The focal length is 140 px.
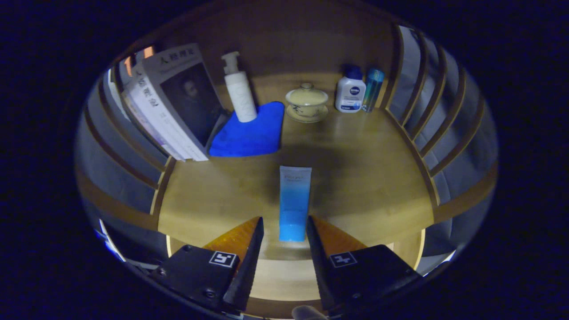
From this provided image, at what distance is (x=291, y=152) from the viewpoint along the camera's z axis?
0.836 feet

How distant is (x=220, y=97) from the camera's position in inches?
11.90

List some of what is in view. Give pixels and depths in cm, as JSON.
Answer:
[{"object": "blue cap", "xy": [354, 73], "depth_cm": 20.4}, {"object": "wooden countertop", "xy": [373, 178], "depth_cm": 20.5}, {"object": "countertop stand leaning books", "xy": [178, 106], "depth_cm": 17.3}, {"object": "slim blue bottle", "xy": [372, 89], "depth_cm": 23.1}, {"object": "saucer", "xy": [307, 119], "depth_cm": 29.1}, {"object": "white pump bottle", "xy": [239, 89], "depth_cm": 25.0}]

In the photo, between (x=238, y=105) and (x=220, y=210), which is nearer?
(x=220, y=210)

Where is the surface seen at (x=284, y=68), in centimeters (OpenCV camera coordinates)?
(-0.9, -23.1, 24.5)

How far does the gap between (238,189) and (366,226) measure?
209mm

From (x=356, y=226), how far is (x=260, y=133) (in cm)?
25.8

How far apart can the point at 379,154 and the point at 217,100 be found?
39.5cm

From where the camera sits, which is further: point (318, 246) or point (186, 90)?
point (186, 90)

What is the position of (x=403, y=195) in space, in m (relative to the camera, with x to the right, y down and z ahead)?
(0.195, 0.065, 0.175)

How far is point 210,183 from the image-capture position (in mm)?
231

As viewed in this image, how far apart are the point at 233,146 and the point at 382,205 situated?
0.293 meters

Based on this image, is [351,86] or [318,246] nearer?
[318,246]

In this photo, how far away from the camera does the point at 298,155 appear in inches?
9.82

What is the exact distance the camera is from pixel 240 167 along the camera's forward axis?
0.810 ft

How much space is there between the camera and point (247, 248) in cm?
8.5

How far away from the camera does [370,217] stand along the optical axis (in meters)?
0.169

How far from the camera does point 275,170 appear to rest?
0.237 meters
